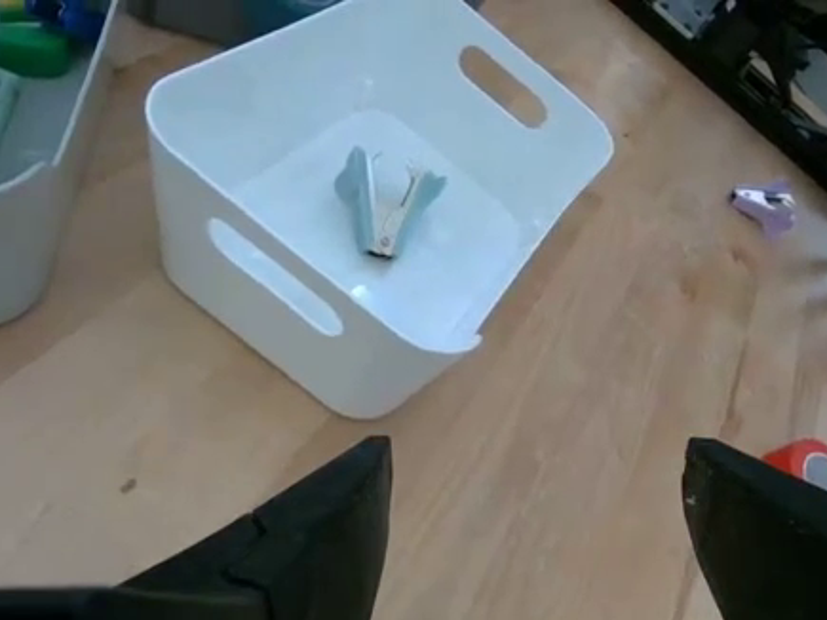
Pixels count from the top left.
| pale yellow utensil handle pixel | not visible |
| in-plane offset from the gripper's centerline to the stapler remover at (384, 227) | left: 0.056 m, then up: 0.009 m |
